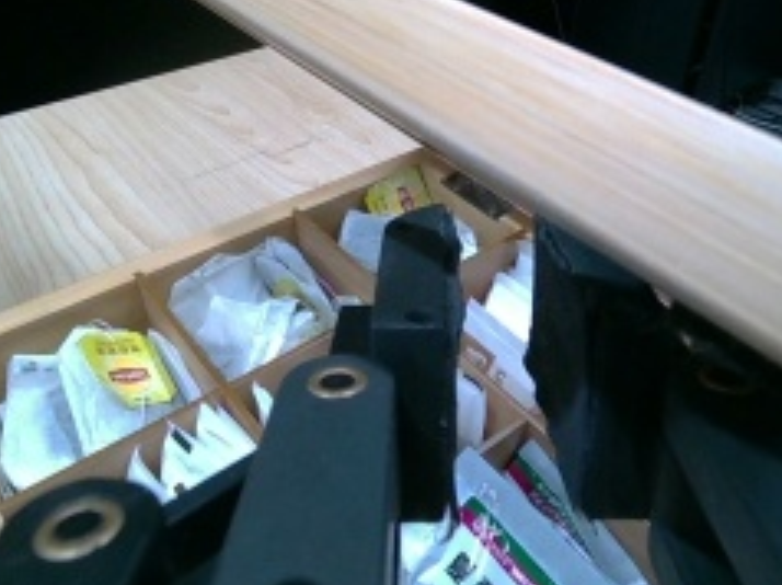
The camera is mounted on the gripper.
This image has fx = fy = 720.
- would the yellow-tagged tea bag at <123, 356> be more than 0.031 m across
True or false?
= false
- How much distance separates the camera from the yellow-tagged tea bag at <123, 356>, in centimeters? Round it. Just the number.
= 25
